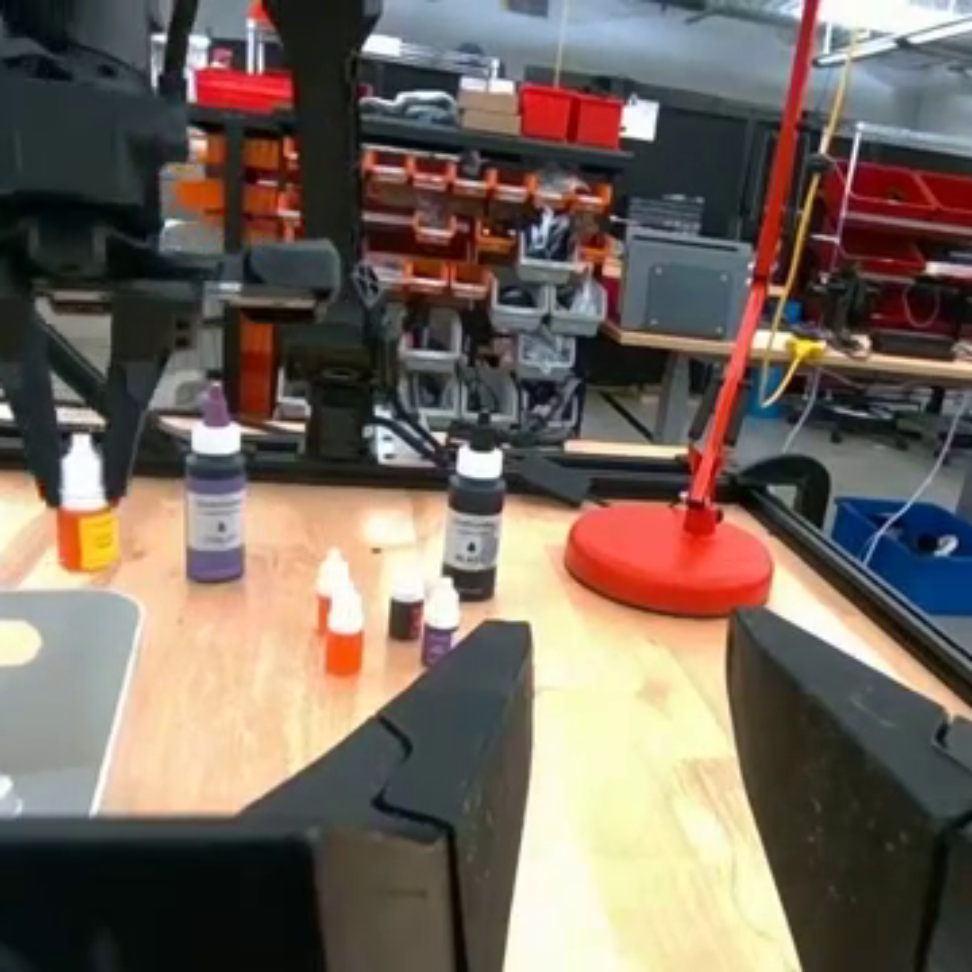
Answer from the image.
If the black-labelled bottle at (479, 487) were moved farther out on its current side of the gripper, which way would it go in the image, right or left?

left

After a vertical cut through the gripper's center, which piece, left or right, should I keep to hold on to the small orange bottle at (346, 606)?

left

